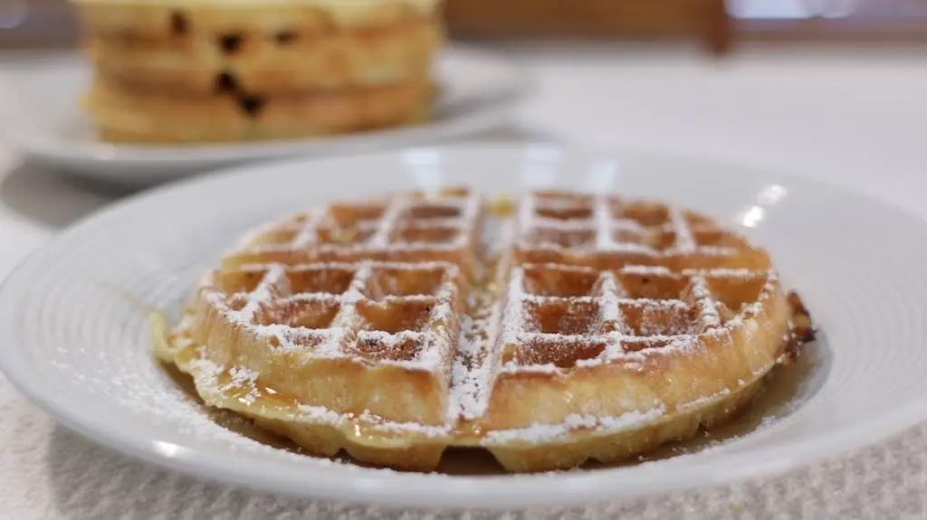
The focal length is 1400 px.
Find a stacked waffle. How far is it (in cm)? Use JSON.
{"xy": [485, 329], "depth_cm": 40.2}
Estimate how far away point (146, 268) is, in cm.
43.7
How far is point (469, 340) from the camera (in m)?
0.398
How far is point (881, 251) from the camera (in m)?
0.413
